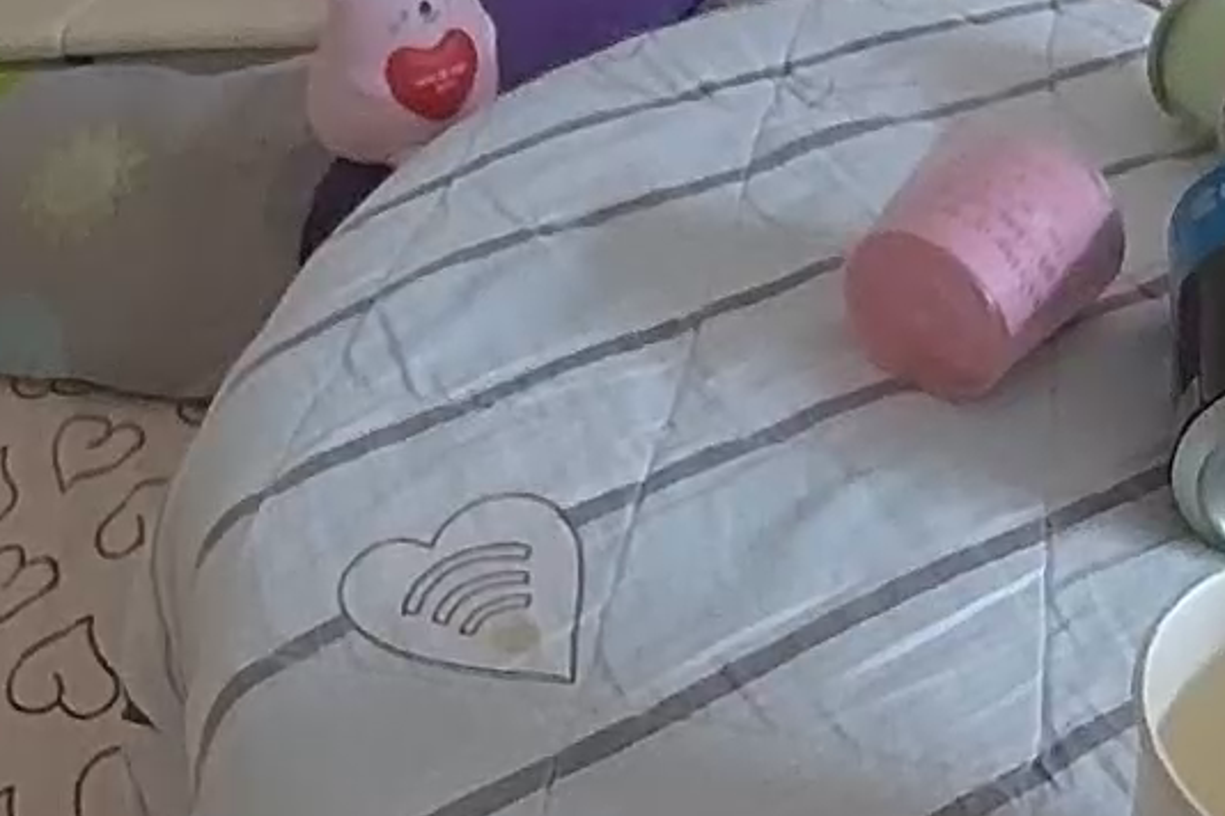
If a pan meant to centre the pink cup went the wrong way, which edge of the view would the pink cup drift toward, left or right? right
Suppose the pink cup gets bumped rightward in the photo. Does that move it toward the centre? no
